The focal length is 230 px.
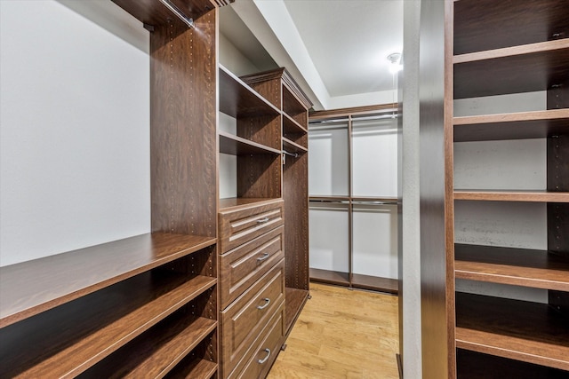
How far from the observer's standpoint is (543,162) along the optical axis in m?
0.93

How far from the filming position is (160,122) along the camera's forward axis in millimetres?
1126

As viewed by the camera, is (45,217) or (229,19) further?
(229,19)

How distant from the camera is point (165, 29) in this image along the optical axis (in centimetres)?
111

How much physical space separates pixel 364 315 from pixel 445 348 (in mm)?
1708

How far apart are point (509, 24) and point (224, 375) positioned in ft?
5.73

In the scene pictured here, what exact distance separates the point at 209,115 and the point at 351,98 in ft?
8.84

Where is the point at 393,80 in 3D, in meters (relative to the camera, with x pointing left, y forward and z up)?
(-1.28, 2.77, 1.29)

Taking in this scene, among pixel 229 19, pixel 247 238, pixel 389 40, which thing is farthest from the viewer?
pixel 389 40

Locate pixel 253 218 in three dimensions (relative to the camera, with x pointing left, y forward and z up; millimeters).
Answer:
(175, 1344, -168)

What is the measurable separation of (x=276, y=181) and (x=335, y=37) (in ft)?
4.47

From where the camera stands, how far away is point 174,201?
1.11 meters

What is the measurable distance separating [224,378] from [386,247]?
2498 millimetres

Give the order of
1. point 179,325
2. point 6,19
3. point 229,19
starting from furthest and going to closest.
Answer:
point 229,19, point 179,325, point 6,19

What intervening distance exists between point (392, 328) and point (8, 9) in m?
2.87

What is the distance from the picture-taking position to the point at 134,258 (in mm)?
766

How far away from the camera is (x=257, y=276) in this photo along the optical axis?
4.58 ft

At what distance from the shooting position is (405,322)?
1.35 meters

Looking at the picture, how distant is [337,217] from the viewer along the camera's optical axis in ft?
10.5

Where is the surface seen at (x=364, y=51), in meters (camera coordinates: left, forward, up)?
(-0.76, 2.21, 1.30)

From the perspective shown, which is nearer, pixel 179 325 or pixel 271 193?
pixel 179 325

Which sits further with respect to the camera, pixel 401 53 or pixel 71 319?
pixel 401 53

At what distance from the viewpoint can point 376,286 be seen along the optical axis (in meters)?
2.77
